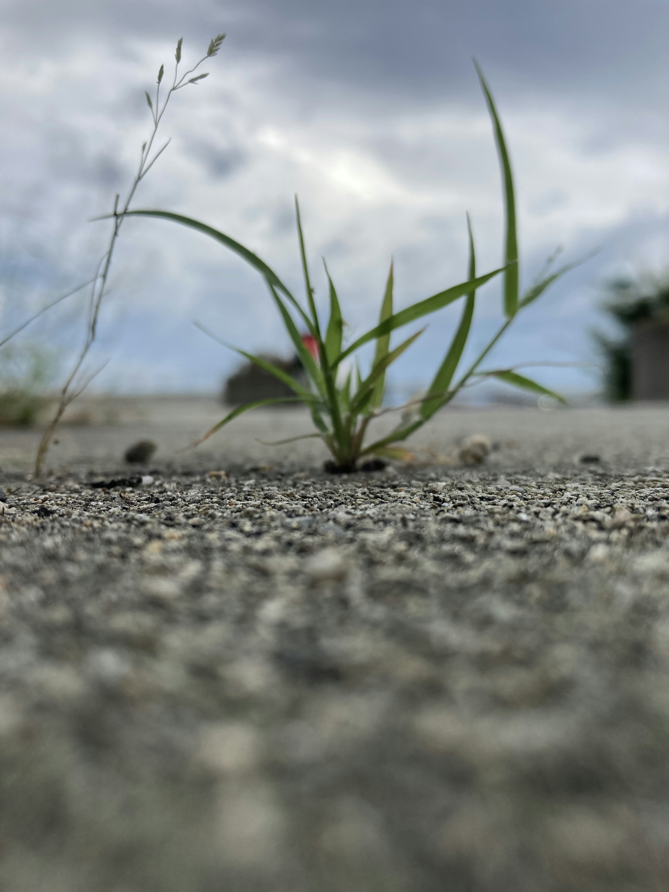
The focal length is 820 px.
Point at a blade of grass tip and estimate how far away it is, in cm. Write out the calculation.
Pixel: (509, 205)
Edge pixels: (475, 61), (515, 314)
Span in pixels = sqrt((515 - 475)**2 + (314 - 61)**2) = 256 px
True span ~ 6.3 cm
Depth = focal length * true span / span in pixels = 820 * 6.3 / 256 = 20.2 cm
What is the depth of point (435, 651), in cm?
13.7
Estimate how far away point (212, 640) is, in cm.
13.8
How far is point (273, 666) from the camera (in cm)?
13.5
